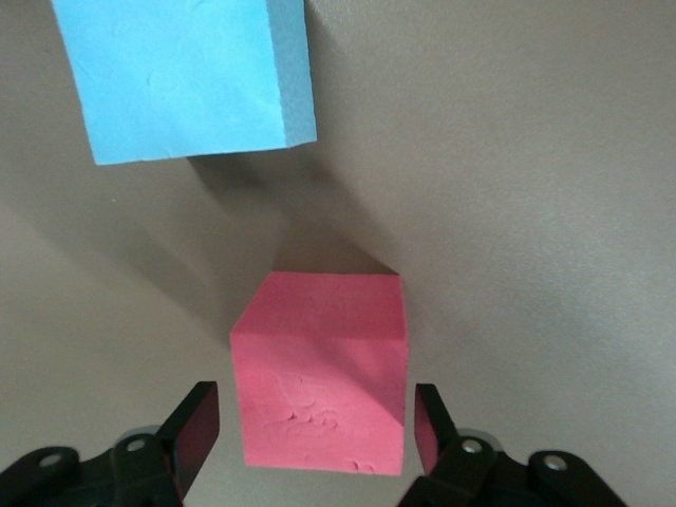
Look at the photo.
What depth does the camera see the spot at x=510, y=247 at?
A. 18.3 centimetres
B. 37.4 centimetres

A.

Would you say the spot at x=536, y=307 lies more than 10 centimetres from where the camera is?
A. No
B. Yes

B.

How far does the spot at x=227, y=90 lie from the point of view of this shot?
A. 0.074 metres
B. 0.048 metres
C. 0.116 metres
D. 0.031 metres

C.

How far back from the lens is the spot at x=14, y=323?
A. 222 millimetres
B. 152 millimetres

A.

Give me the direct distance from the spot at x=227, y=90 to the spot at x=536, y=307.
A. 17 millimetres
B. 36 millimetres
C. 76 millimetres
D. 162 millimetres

D.

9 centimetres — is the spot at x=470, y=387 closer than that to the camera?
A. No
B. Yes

A.

